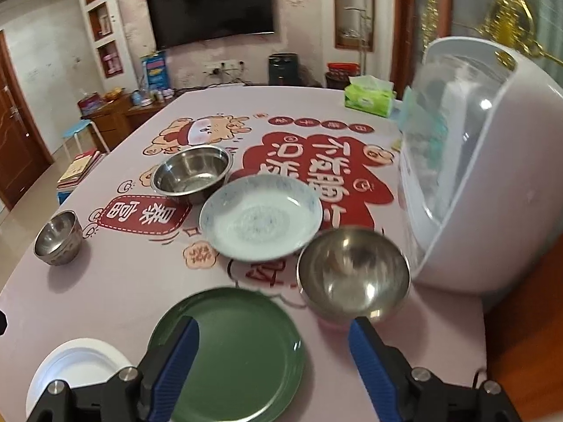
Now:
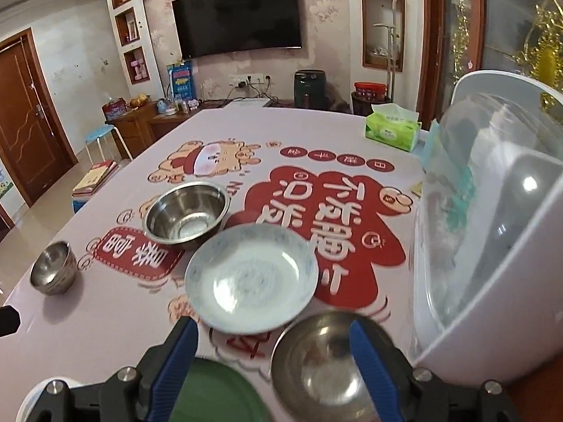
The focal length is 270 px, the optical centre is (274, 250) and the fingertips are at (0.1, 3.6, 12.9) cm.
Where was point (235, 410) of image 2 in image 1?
[264, 333]
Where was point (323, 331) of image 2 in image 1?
[339, 243]
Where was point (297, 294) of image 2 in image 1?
[304, 228]
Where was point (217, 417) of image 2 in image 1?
[247, 344]
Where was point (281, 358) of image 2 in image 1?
[305, 267]
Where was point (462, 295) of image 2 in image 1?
[449, 196]
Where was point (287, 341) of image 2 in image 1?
[309, 252]
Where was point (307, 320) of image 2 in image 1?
[323, 236]
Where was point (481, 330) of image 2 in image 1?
[470, 217]
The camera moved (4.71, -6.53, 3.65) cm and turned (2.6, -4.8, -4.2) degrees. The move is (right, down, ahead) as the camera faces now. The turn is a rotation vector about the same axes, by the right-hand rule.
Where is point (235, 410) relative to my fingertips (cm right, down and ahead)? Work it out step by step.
Match in image 1: (264, 333)
Lens distortion: too large to triangulate
Estimated depth ~ 24.6 cm
Right of the camera ~ -4.1 cm
Down from the camera ~ 16.9 cm
Offset = (right, down, depth) - fingertips = (-4.1, 16.9, 24.6) - (0.1, 3.6, 12.9) = (-4.2, 13.3, 11.7) cm
Would closing now pinch that exact spot? no
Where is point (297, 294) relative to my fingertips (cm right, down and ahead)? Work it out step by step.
Match in image 1: (304, 228)
Lens distortion: small
With the camera's turn undone = (304, 228) rotated by (-2.6, 4.8, 4.2) degrees = (328, 243)
Disparity in y = 243 - 294 = -51 px
Pixels from centre = 243 - 250 = -7 px
Depth = (focal length * move down - pixels from centre * move ahead) / disparity = (270 * (-6.53) - (-7) * 3.65) / (-51) = (-1763.1 - (-25.55)) / (-51) = -1737.55 / (-51) = 34.1 cm
Right of the camera = (x - centre x) * depth / focal length = (297 - 274) * 34.1 / 270 = 2.9 cm
Down from the camera = (y - centre y) * depth / focal length = (294 - 250) * 34.1 / 270 = 5.6 cm
Offset = (right, down, depth) - fingertips = (2.9, 5.6, 34.1) - (0.1, 3.6, 12.9) = (2.8, 2.0, 21.2) cm
Would closing now pinch that exact spot? no
